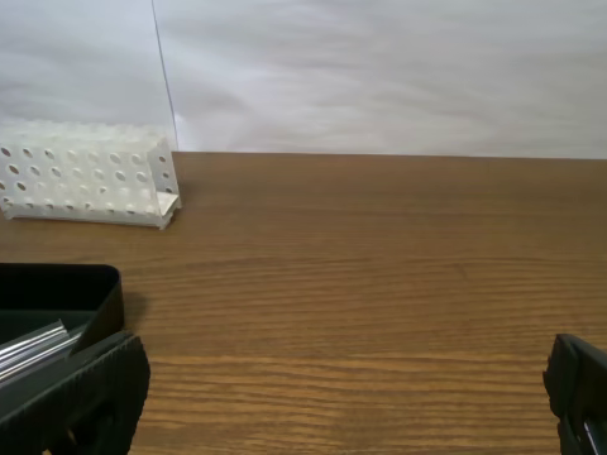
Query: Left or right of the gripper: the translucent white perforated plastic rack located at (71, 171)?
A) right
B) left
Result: B
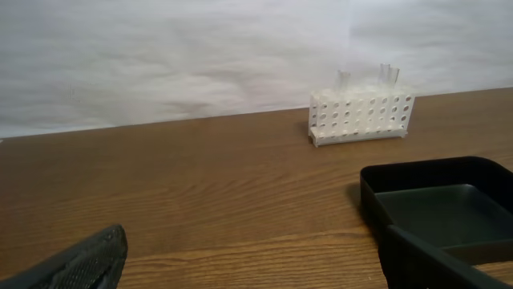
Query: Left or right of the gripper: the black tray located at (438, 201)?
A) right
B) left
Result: A
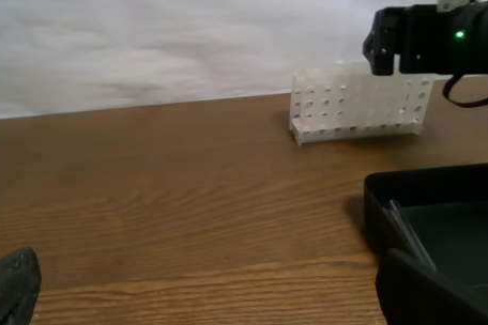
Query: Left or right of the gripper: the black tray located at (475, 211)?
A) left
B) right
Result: B
